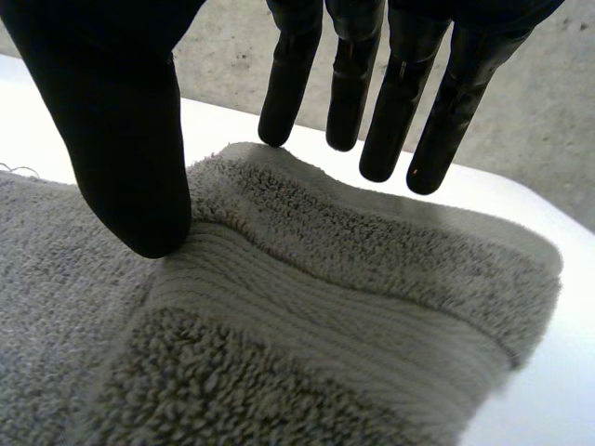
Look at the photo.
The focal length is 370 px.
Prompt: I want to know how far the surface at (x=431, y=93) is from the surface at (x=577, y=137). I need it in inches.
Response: About 8.8 inches, straight-line.

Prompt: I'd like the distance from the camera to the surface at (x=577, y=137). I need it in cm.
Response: Roughly 52.7 centimetres from the viewpoint.

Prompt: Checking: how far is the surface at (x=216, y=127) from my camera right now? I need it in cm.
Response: 46.2 centimetres from the camera.

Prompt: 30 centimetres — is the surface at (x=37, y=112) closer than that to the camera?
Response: nope

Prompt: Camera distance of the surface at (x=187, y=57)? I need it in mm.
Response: 539 millimetres from the camera.

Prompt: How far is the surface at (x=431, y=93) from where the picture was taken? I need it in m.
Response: 0.522 metres or so.

